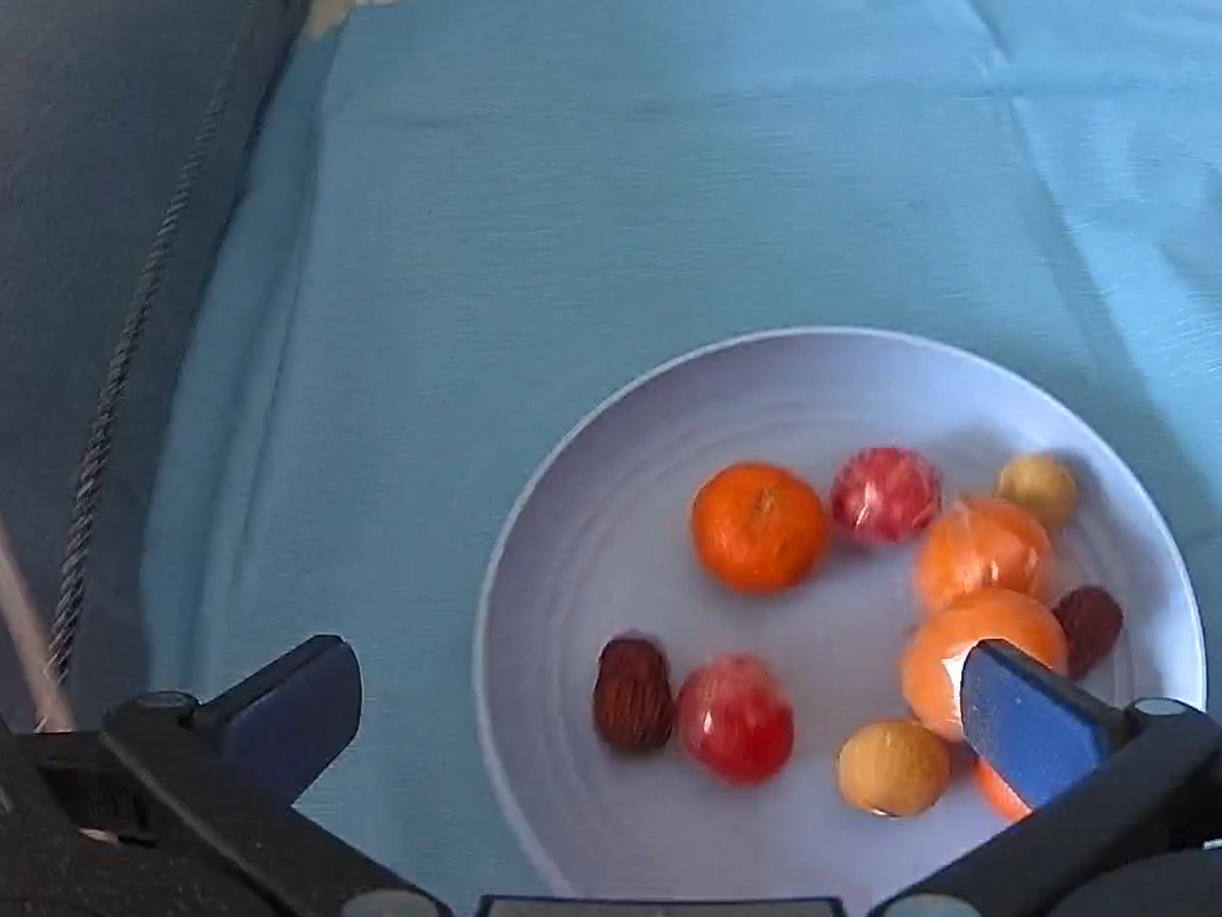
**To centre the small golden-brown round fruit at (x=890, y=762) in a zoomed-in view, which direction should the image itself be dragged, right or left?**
left

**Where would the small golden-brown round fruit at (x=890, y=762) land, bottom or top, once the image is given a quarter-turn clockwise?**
bottom

